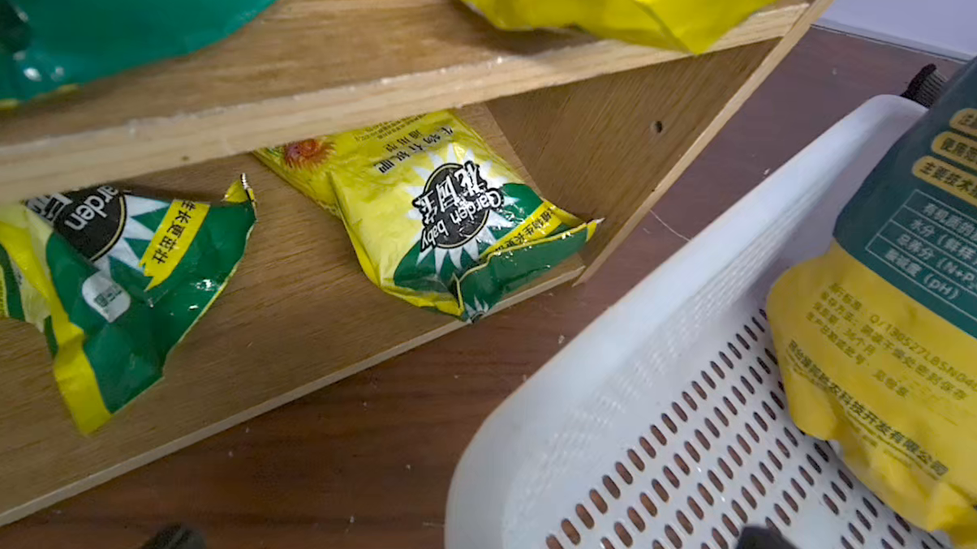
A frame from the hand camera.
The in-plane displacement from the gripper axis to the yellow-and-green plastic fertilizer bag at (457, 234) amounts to 0.1 inches left and 1.0 inches down.
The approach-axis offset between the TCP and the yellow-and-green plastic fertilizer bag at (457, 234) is 5.8 inches.
